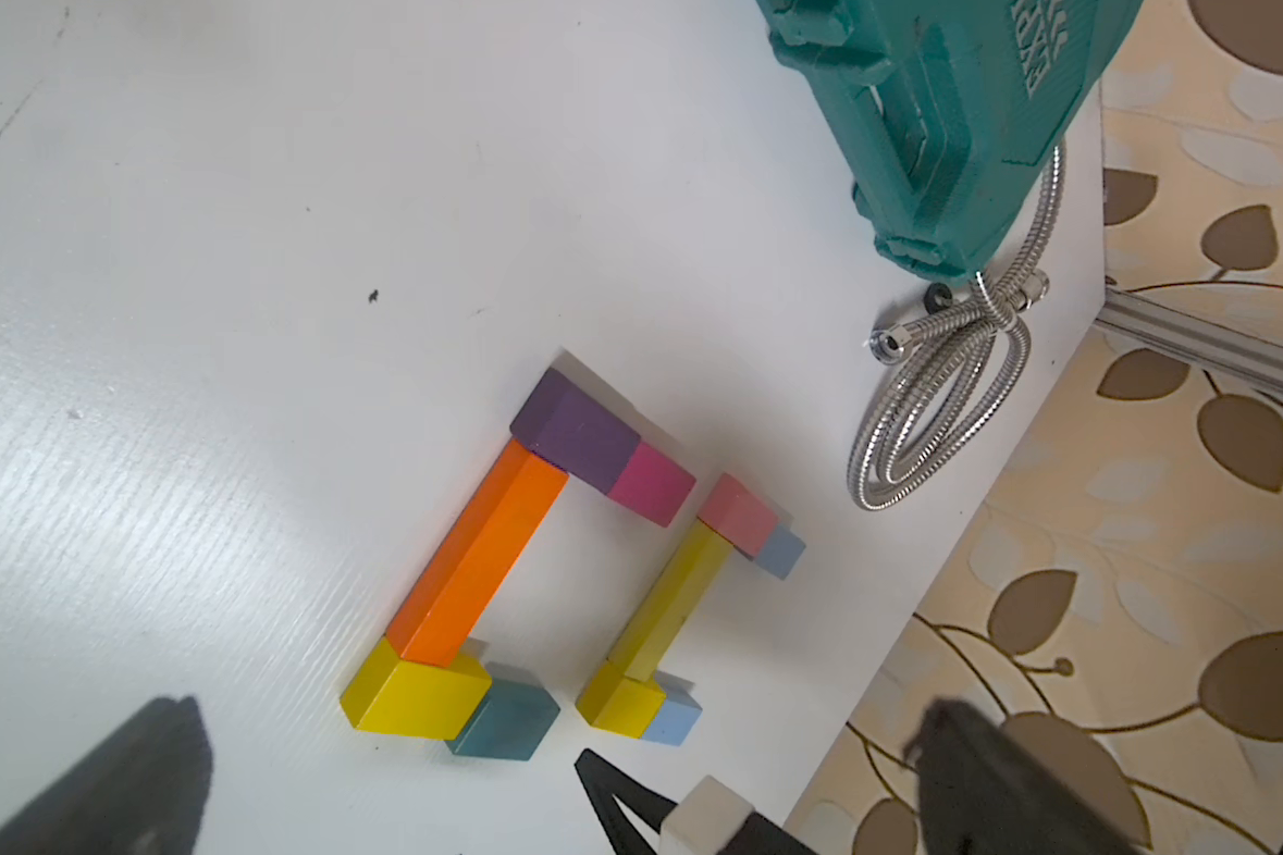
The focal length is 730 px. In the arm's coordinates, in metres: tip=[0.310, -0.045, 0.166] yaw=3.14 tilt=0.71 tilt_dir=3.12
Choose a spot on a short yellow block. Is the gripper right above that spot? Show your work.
Short yellow block: pixel (411, 692)
Spot straight below the gripper: (198, 315)
Gap right in the image ≈ 0.038 m
Gap up in the image ≈ -0.166 m
Image right, in the arm's axes = (cos(yaw), sin(yaw)) = (cos(3.14), sin(3.14)) = (-1.000, 0.002)
Image up, in the arm's axes = (-sin(yaw), cos(yaw)) = (-0.002, -1.000)
Move = gap right × image right + gap up × image up = 0.038 × (-1.000, 0.002) + (-0.166) × (-0.002, -1.000) = (-0.038, 0.166) m
New position = tip + move = (0.310, -0.045) + (-0.038, 0.166) = (0.272, 0.121) m
Length of the move = √((-0.038)² + 0.166²) = 0.170 m
Lined up (within 0.02 m)? 0.170 ≥ 0.02, so no
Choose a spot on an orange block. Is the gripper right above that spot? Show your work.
Orange block: pixel (477, 553)
Spot straight below the gripper: (198, 315)
Gap right in the image ≈ 0.072 m
Gap up in the image ≈ -0.116 m
Image right, in the arm's axes = (cos(yaw), sin(yaw)) = (cos(3.14), sin(3.14)) = (-1.000, 0.002)
Image up, in the arm's axes = (-sin(yaw), cos(yaw)) = (-0.002, -1.000)
Move = gap right × image right + gap up × image up = 0.072 × (-1.000, 0.002) + (-0.116) × (-0.002, -1.000) = (-0.072, 0.116) m
New position = tip + move = (0.310, -0.045) + (-0.072, 0.116) = (0.238, 0.071) m
Length of the move = √((-0.072)² + 0.116²) = 0.137 m
Lined up (within 0.02 m)? 0.137 ≥ 0.02, so no
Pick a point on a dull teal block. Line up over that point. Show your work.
Dull teal block: pixel (506, 721)
Spot straight below the gripper: (198, 315)
Gap right in the image ≈ 0.081 m
Gap up in the image ≈ -0.220 m
Image right, in the arm's axes = (cos(yaw), sin(yaw)) = (cos(3.14), sin(3.14)) = (-1.000, 0.002)
Image up, in the arm's axes = (-sin(yaw), cos(yaw)) = (-0.002, -1.000)
Move = gap right × image right + gap up × image up = 0.081 × (-1.000, 0.002) + (-0.220) × (-0.002, -1.000) = (-0.081, 0.220) m
New position = tip + move = (0.310, -0.045) + (-0.081, 0.220) = (0.229, 0.175) m
Length of the move = √((-0.081)² + 0.220²) = 0.234 m
Lined up already (within 0.02 m)? 0.234 ≥ 0.02, so no
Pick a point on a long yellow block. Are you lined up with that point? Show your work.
Long yellow block: pixel (668, 601)
Spot straight below the gripper: (198, 315)
Gap right in the image ≈ 0.188 m
Gap up in the image ≈ -0.221 m
Image right, in the arm's axes = (cos(yaw), sin(yaw)) = (cos(3.14), sin(3.14)) = (-1.000, 0.002)
Image up, in the arm's axes = (-sin(yaw), cos(yaw)) = (-0.002, -1.000)
Move = gap right × image right + gap up × image up = 0.188 × (-1.000, 0.002) + (-0.221) × (-0.002, -1.000) = (-0.188, 0.221) m
New position = tip + move = (0.310, -0.045) + (-0.188, 0.221) = (0.122, 0.176) m
Length of the move = √((-0.188)² + 0.221²) = 0.290 m
Lined up (within 0.02 m)? 0.290 ≥ 0.02, so no
